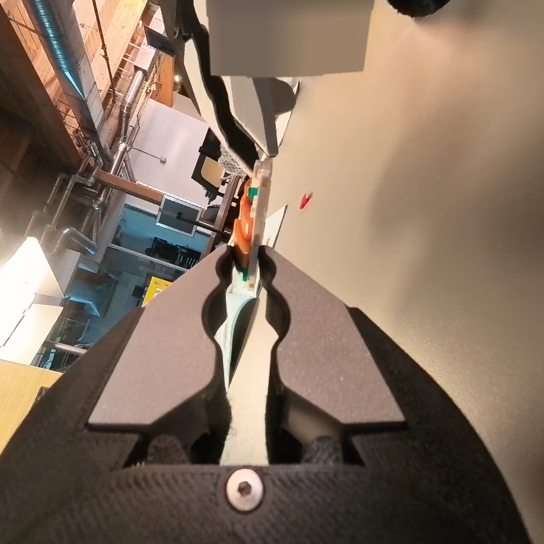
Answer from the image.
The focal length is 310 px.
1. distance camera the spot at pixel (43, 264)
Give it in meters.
0.648 meters.
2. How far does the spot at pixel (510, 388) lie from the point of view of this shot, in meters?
0.096 meters.
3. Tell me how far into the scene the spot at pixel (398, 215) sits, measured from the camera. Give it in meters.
Approximately 0.176 meters.
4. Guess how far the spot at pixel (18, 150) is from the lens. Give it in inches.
Its depth is about 142.8 inches.
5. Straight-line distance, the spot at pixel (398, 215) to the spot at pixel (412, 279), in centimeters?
They're about 4.4 centimeters apart.
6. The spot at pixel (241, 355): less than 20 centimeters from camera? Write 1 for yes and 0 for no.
0
